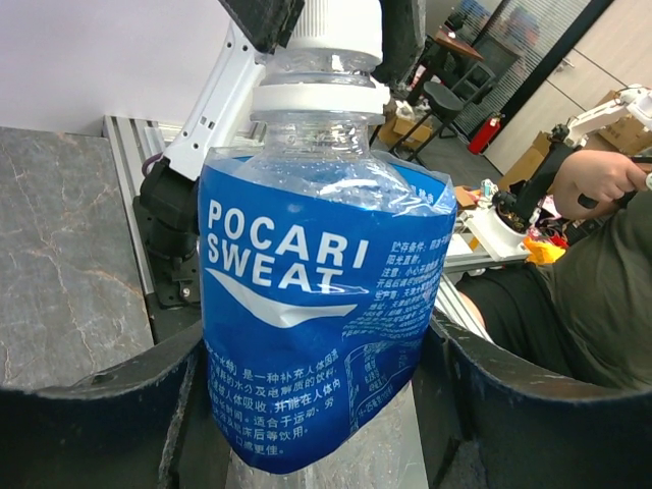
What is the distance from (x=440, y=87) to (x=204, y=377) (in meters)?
3.072

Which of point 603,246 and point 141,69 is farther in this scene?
point 603,246

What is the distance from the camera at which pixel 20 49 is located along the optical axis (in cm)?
57.2

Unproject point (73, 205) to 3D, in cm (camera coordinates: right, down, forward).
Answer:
(-36.0, -5.6, 55.0)

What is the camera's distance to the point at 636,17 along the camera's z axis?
9.629ft

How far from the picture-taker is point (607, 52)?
3089mm

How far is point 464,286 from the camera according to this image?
91.4 cm

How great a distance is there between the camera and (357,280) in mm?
81

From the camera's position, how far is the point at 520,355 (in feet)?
2.946

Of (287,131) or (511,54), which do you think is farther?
(511,54)

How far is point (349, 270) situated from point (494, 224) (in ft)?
3.260

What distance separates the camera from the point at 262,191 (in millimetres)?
77

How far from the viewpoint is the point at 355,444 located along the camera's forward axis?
50.5cm

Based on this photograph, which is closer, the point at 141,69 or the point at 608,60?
the point at 141,69

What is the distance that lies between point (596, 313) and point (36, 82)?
3.714 ft

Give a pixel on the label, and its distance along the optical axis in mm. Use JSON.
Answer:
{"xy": [321, 295], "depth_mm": 80}

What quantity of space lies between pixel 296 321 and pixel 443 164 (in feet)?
11.762

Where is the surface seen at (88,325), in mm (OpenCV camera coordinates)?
(-279, 91, 452)
